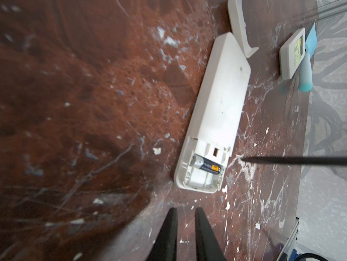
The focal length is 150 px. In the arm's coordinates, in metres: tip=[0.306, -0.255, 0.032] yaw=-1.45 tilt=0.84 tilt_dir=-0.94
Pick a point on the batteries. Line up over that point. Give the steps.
Batteries: at (207, 165)
Where the gripper would land: (163, 202)
Gap right in the picture ≈ 0.032 m
Gap up in the picture ≈ 0.022 m
Picture right, in the arm's axes = (cos(yaw), sin(yaw)) = (cos(-1.45), sin(-1.45)) = (0.121, -0.993)
Picture up, in the arm's axes = (-sin(yaw), cos(yaw)) = (0.993, 0.121)
Move = gap right × picture right + gap up × picture up = 0.032 × (0.121, -0.993) + 0.022 × (0.993, 0.121) = (0.026, -0.029) m
Target = tip + move = (0.306, -0.255) + (0.026, -0.029) = (0.332, -0.284) m
Distance to move = √(0.026² + (-0.029)²) = 0.039 m
Lined up already (within 0.02 m)? 0.039 ≥ 0.02, so no
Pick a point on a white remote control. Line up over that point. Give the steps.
White remote control: at (220, 103)
Where the gripper would land: (163, 202)
Gap right in the picture ≈ 0.044 m
Gap up in the picture ≈ 0.069 m
Picture right, in the arm's axes = (cos(yaw), sin(yaw)) = (cos(-1.45), sin(-1.45)) = (0.121, -0.993)
Picture up, in the arm's axes = (-sin(yaw), cos(yaw)) = (0.993, 0.121)
Move = gap right × picture right + gap up × picture up = 0.044 × (0.121, -0.993) + 0.069 × (0.993, 0.121) = (0.074, -0.035) m
Target = tip + move = (0.306, -0.255) + (0.074, -0.035) = (0.380, -0.290) m
Distance to move = √(0.074² + (-0.035)²) = 0.082 m
Lined up already (within 0.02 m)? 0.082 ≥ 0.02, so no
